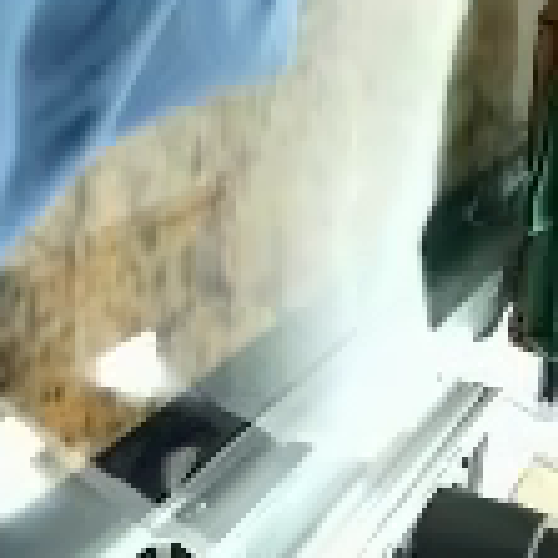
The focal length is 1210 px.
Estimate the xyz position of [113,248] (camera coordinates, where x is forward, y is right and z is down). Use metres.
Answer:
(0.393, -0.054, -0.010)

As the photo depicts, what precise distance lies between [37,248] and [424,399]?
0.48m

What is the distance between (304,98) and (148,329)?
0.433 ft

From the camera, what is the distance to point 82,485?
41.0 centimetres

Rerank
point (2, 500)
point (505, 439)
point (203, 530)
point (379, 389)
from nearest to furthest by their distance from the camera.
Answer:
point (2, 500), point (203, 530), point (379, 389), point (505, 439)

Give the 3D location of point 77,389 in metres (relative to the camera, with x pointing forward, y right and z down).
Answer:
(0.392, -0.066, 0.036)

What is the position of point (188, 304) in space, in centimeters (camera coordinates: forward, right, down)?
(45.2, -3.4, 0.9)

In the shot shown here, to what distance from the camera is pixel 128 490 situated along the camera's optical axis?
44.2 cm

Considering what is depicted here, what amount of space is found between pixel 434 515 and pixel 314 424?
170 millimetres

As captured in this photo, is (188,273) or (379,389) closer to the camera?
(188,273)

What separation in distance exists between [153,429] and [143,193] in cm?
9.7

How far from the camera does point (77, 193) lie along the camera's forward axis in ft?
1.20

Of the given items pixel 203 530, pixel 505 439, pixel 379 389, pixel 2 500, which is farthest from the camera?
pixel 505 439

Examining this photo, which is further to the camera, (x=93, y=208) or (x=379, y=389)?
(x=379, y=389)

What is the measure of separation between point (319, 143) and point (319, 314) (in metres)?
0.09

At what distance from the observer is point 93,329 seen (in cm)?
39.2

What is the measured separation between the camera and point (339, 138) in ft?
1.80

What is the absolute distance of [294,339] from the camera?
0.56m

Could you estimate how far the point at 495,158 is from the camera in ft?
2.65

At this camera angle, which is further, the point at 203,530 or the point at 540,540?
the point at 540,540

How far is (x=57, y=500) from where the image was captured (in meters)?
0.40

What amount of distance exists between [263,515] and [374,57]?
0.21m

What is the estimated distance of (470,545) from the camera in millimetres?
721
